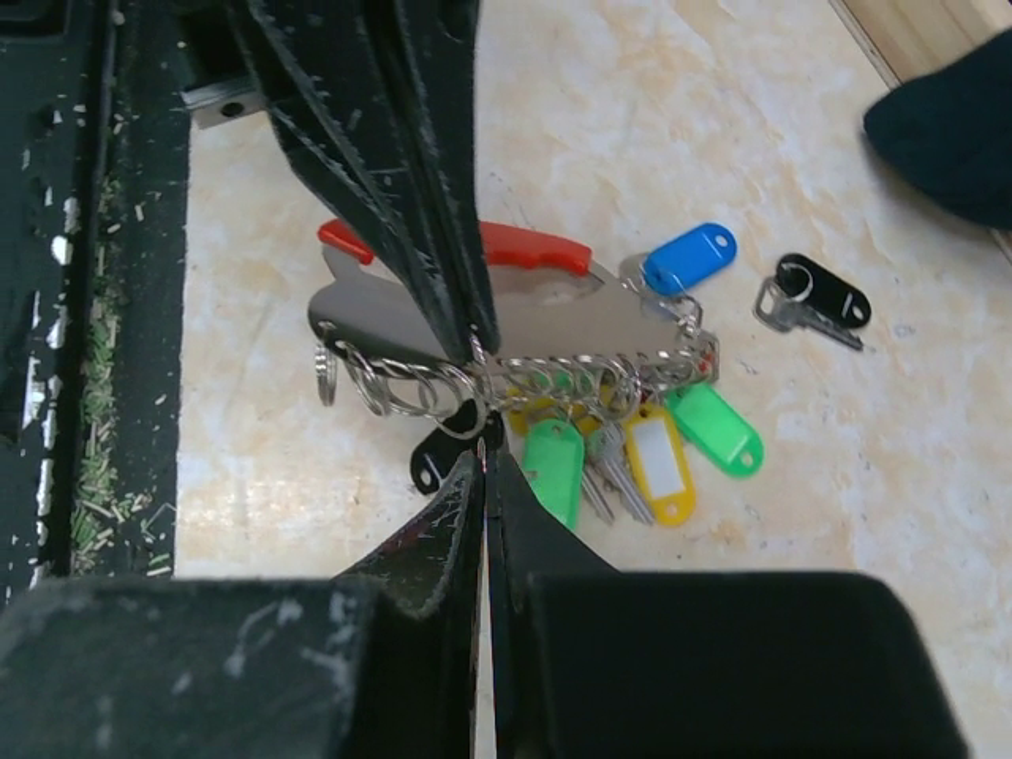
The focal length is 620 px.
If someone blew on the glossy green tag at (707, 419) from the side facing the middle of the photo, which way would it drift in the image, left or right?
right
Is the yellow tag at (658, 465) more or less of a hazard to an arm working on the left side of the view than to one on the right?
less
